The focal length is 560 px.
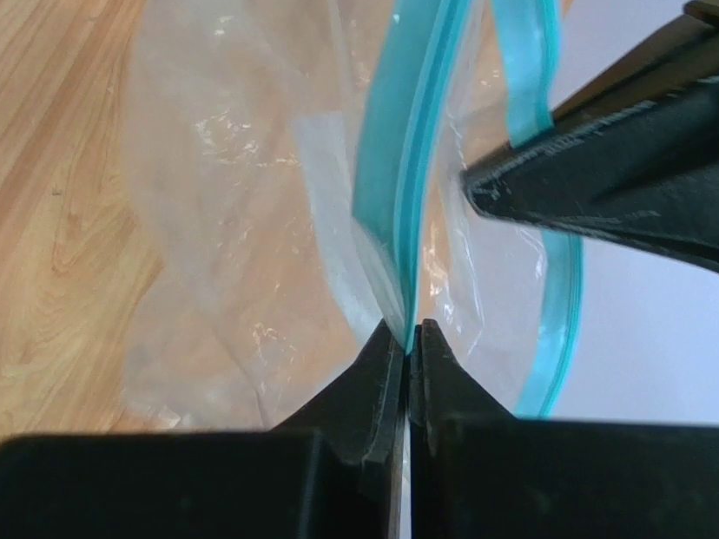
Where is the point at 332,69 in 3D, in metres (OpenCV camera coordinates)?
(-0.017, -0.128, 0.359)

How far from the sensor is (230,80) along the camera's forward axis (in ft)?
1.096

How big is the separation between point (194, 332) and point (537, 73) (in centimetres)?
29.8

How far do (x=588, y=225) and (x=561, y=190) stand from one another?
0.014 m

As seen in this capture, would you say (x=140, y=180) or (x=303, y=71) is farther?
(x=303, y=71)

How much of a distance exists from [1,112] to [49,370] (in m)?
0.141

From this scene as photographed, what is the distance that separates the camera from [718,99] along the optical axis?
0.415 ft

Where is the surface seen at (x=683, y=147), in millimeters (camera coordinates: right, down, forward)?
(84, -32, 138)

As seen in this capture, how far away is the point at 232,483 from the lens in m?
0.033

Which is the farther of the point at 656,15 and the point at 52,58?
the point at 656,15

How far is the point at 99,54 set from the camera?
27.3cm

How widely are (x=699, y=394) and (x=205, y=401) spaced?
0.551 meters

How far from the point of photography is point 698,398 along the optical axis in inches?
24.35

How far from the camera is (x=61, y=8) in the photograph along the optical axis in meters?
0.251

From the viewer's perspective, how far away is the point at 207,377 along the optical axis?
395 millimetres

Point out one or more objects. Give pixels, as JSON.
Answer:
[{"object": "zipper", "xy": [394, 162]}]

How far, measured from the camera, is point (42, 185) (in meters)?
0.275

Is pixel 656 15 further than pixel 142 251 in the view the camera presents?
Yes
